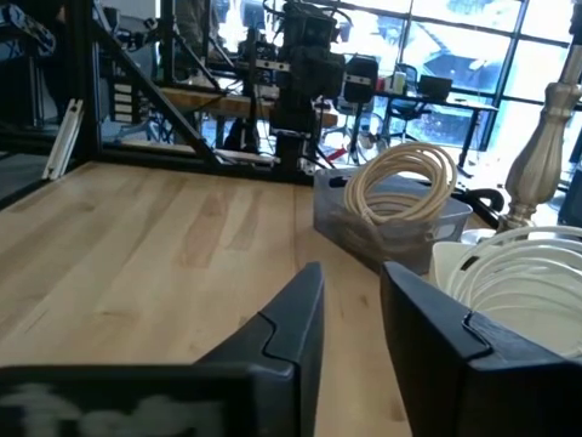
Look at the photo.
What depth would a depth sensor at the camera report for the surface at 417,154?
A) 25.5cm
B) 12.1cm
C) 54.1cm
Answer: C)
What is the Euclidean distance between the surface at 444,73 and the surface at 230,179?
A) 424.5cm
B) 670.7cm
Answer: A)
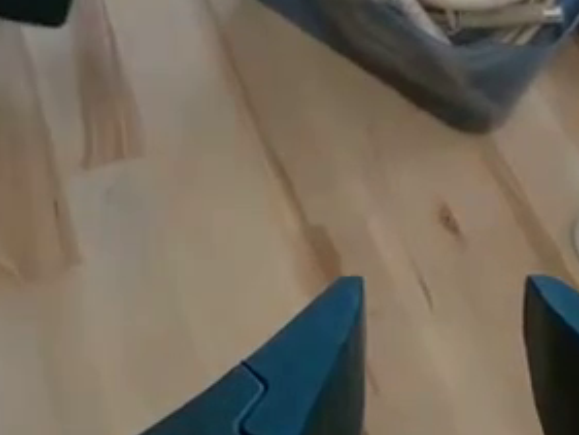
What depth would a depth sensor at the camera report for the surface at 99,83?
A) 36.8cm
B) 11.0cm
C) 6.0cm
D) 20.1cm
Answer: A)
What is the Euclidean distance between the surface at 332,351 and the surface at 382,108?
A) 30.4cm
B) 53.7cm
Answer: A)
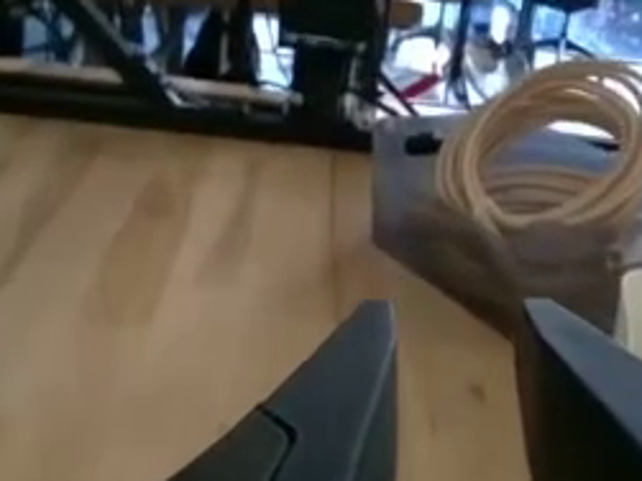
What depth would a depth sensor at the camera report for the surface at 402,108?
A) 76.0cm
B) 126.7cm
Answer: A)
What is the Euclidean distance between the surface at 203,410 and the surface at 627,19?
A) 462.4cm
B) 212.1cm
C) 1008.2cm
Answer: A)
